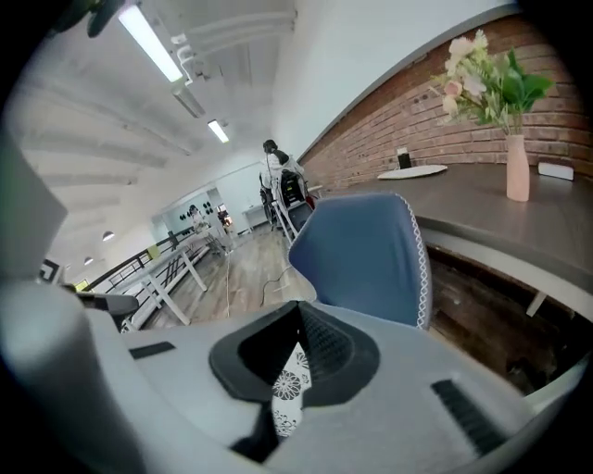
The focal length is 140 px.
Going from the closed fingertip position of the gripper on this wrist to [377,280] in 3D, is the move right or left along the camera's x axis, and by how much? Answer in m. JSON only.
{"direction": "right", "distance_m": 0.165}

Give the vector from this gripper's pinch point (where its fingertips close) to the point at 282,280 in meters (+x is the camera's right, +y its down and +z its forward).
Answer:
(-0.177, 0.459, 1.389)

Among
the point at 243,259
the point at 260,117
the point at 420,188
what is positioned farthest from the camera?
the point at 260,117

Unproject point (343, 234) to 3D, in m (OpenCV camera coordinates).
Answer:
(0.110, 0.003, 0.338)

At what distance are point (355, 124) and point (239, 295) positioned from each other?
2.21 m

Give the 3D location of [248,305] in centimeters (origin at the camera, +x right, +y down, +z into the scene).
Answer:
(-49.9, 71.5, 127.2)

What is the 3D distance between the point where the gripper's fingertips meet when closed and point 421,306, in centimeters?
18.7

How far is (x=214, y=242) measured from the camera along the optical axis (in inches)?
135.20

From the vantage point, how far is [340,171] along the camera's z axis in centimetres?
178.9

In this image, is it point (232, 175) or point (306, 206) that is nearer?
point (306, 206)

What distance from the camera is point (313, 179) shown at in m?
2.80

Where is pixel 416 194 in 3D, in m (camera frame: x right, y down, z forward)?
(0.334, -0.110, 0.324)

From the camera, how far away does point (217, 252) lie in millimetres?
3581

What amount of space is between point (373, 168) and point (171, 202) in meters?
5.96

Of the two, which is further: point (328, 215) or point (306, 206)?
point (306, 206)

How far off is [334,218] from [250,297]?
1.39 metres

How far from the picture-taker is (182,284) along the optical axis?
2.37 metres

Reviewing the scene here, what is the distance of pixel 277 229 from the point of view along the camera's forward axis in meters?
3.58

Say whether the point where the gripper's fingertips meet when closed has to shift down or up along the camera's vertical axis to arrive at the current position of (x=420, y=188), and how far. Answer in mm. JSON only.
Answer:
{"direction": "up", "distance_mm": 200}

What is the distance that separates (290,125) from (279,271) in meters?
2.61

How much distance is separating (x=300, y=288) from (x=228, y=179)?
14.422 feet

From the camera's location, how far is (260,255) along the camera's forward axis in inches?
92.52

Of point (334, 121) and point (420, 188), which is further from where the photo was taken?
point (334, 121)

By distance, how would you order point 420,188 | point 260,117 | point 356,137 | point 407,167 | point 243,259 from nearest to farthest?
point 420,188 → point 407,167 → point 356,137 → point 243,259 → point 260,117

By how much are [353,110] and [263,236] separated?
301.2cm

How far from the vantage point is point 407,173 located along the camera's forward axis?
1.949 feet

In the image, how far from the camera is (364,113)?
954mm
